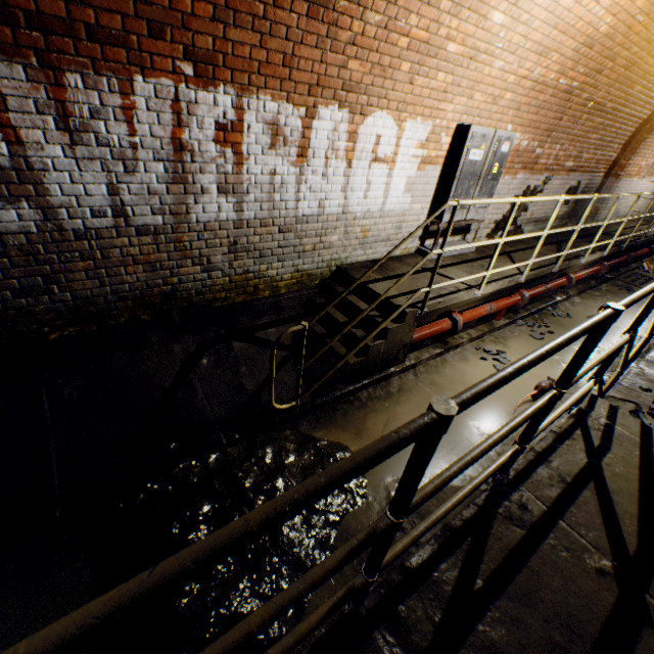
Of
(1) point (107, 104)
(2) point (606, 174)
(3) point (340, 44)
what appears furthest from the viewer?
(2) point (606, 174)

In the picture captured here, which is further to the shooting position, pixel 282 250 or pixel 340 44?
pixel 282 250

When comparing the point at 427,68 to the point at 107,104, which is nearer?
the point at 107,104

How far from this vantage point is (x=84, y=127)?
2471 millimetres

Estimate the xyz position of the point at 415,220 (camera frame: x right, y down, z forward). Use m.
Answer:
(1.41, -1.71, 5.22)

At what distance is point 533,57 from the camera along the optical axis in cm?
441

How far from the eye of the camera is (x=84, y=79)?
233 cm

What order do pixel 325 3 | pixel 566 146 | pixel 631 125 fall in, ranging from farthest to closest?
1. pixel 631 125
2. pixel 566 146
3. pixel 325 3

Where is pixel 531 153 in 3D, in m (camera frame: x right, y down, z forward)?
(3.82, -3.23, 6.09)

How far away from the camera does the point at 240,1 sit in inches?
98.3

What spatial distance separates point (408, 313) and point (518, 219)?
5.04 m

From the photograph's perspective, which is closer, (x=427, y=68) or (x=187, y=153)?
(x=187, y=153)

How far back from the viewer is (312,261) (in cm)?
444

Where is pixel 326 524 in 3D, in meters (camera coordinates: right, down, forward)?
(0.00, 1.61, 2.66)

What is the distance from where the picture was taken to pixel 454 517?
73.0 inches

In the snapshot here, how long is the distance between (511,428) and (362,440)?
2.13 metres

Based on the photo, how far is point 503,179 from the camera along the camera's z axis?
6.02 m

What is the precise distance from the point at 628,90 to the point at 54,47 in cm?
898

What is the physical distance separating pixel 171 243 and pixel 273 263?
3.97ft

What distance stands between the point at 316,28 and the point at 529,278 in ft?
15.7

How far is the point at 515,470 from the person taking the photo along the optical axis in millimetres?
2170

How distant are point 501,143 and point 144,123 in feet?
15.9

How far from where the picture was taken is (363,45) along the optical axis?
3201 mm
